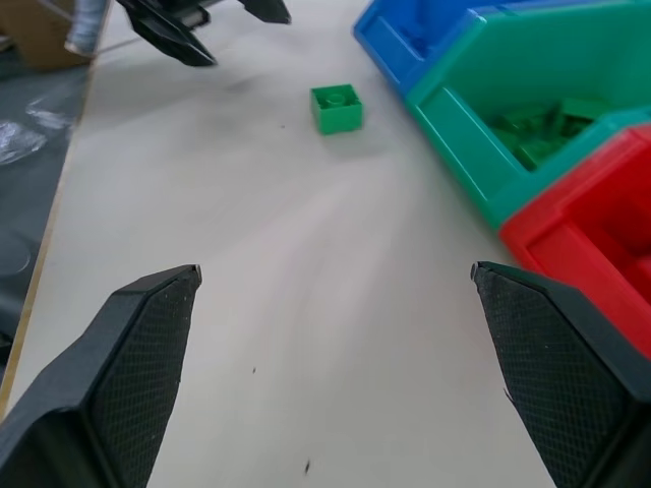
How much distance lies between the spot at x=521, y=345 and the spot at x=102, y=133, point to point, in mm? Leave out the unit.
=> 332
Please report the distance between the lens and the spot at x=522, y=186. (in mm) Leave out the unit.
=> 190
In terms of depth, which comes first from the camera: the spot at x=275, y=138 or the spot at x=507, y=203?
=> spot at x=507, y=203
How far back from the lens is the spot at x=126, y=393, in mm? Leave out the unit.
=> 64
